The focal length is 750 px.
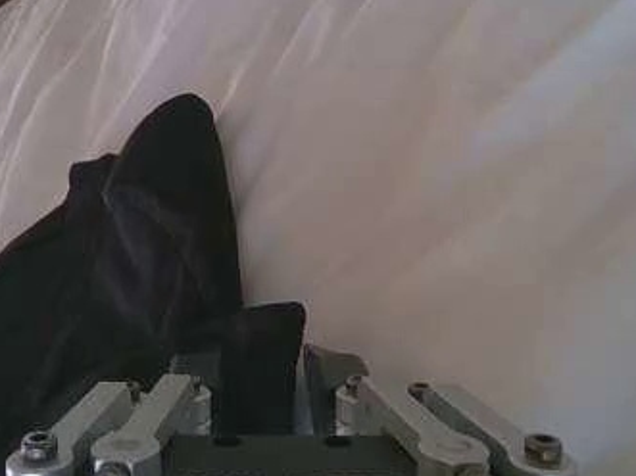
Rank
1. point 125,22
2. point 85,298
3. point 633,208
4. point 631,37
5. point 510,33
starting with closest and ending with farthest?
1. point 633,208
2. point 631,37
3. point 510,33
4. point 85,298
5. point 125,22

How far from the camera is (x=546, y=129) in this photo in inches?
8.54

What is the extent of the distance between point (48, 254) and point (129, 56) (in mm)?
219

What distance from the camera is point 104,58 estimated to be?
1.912 ft

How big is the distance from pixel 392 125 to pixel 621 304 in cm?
11.8

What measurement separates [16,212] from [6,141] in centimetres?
17.7

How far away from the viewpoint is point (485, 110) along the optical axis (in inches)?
9.40

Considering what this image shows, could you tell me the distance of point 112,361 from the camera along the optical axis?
0.921 ft

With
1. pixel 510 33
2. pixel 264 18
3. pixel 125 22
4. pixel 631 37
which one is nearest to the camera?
pixel 631 37

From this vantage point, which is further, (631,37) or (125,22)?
(125,22)

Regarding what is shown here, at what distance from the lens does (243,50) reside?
0.404 metres

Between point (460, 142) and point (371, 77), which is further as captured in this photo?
point (371, 77)

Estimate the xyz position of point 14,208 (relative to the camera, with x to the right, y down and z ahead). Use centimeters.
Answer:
(-20.6, -2.0, 48.9)

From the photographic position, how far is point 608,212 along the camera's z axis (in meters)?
0.187

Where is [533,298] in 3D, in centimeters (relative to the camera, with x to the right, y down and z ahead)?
(5.0, 1.4, 18.7)

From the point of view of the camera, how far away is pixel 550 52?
0.767ft

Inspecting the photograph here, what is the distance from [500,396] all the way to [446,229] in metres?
0.059

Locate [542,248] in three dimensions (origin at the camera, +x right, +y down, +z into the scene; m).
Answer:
(0.055, 0.002, 0.194)

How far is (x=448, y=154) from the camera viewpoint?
23.9cm

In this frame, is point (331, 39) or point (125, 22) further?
point (125, 22)

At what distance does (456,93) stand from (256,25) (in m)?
0.191

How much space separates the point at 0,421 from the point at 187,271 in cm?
10.8

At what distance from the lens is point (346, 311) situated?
226 mm
